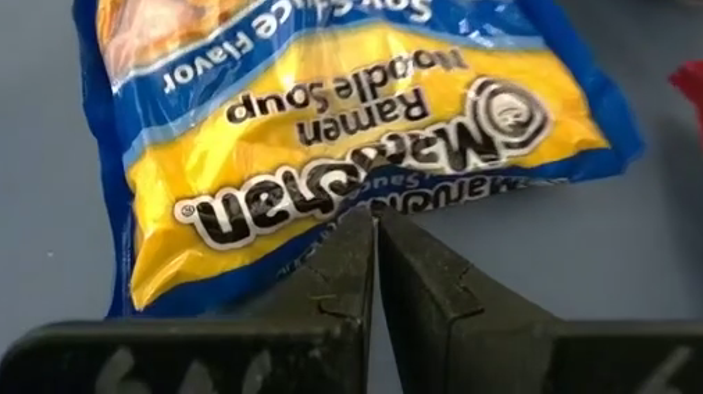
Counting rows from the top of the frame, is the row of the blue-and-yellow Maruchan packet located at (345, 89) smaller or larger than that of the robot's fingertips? smaller
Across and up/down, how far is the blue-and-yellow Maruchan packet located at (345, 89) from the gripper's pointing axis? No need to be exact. left by 1 centimetre / up by 3 centimetres
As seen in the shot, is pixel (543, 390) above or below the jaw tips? below
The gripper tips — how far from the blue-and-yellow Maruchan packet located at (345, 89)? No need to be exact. about 4 centimetres
